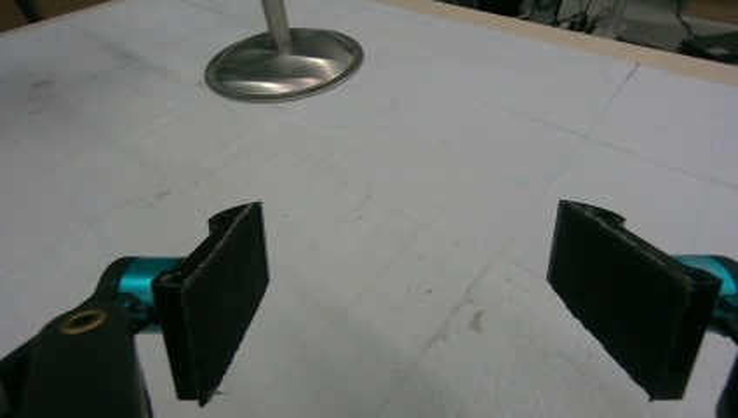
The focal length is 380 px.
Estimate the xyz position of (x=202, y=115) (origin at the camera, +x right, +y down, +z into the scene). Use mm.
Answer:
(-133, -74, 302)

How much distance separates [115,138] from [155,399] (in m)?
0.216

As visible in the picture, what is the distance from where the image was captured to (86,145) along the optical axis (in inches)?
11.13

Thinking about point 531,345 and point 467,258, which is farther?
point 467,258

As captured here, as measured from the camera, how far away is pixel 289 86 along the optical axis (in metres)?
0.319

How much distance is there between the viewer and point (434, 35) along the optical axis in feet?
1.255

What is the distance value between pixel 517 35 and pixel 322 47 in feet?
0.633

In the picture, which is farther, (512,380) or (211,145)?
(211,145)

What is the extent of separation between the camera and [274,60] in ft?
1.128

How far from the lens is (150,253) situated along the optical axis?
206mm

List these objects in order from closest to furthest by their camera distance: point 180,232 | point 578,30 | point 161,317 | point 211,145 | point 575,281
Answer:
point 161,317 → point 575,281 → point 180,232 → point 211,145 → point 578,30

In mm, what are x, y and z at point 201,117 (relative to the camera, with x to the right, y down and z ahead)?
(-133, -72, 300)

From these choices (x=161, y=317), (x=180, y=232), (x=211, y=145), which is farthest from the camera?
(x=211, y=145)

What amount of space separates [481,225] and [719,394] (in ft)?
0.373

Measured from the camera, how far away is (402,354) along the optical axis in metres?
0.160

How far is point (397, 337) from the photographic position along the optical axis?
16.5 cm

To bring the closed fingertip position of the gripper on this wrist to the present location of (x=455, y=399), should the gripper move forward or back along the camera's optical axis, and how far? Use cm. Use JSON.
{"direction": "forward", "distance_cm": 3.4}

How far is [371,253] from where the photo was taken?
0.649 feet

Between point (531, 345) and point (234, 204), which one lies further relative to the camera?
point (234, 204)

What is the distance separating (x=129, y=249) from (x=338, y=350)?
13.3 centimetres

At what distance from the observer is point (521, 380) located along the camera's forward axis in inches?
5.91

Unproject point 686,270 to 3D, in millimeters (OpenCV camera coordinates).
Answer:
(56, 11, 66)

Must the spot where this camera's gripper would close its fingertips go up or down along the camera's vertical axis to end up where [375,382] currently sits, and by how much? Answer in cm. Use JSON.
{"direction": "down", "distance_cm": 6.4}

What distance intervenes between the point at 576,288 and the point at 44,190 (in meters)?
0.309

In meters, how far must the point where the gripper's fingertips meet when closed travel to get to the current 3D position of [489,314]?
0.085

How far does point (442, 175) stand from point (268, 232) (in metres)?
0.111

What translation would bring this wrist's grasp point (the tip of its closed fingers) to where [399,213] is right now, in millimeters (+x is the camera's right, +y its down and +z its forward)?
(9, -4, 104)
